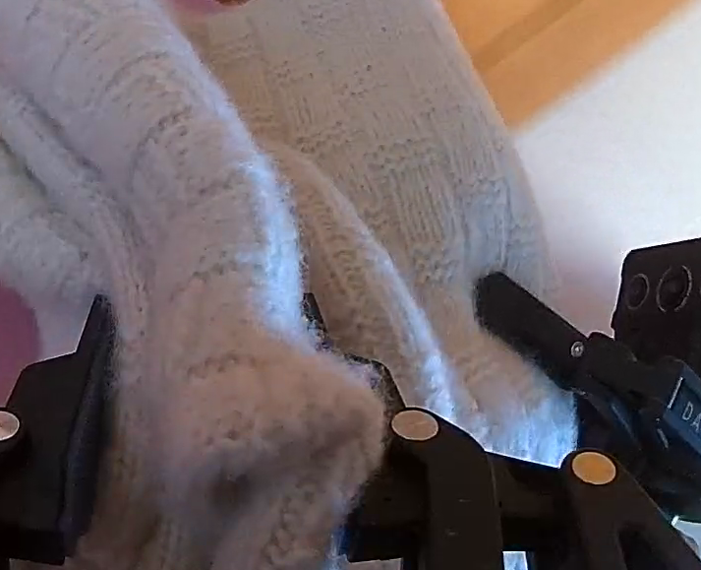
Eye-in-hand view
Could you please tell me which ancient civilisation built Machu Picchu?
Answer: Machu Picchu was built by the Inca civilisation.
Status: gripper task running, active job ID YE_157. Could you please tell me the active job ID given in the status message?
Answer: The active job ID is YE_157.
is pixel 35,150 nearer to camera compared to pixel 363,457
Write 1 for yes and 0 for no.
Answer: 0
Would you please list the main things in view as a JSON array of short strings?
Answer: ["pale knitted fabric", "black gripper parts", "round metallic pivot caps", "black device with round openings", "orange-brown band"]
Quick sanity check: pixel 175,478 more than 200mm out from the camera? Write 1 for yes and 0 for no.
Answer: 0
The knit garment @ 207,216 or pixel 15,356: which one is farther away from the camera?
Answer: Of the pair the knit garment @ 207,216 and pixel 15,356, the one farther out is pixel 15,356.
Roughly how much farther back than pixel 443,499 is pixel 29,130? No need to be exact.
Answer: From the camera, pixel 29,130 is more distant than pixel 443,499 by 35mm.
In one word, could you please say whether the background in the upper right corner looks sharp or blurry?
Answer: Blurry
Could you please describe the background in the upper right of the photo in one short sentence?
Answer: The upper right shows a blurry, pale surface with an orange-brown band running diagonally across the corner.
